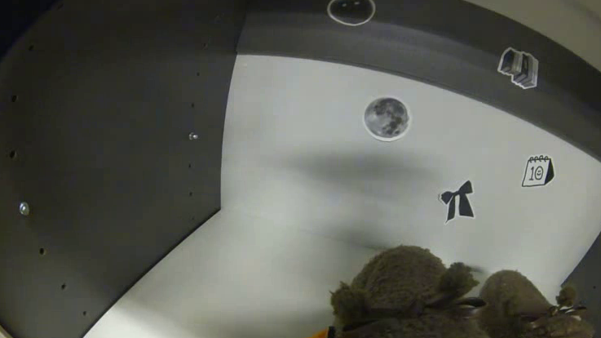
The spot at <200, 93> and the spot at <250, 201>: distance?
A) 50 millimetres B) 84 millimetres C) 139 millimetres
C
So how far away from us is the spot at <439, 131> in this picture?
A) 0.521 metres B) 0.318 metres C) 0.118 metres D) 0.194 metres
D
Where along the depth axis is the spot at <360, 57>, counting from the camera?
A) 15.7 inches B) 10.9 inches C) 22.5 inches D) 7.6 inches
D
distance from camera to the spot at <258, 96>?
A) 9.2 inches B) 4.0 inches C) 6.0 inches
A
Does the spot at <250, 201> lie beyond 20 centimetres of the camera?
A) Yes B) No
A
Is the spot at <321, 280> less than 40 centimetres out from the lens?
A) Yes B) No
A
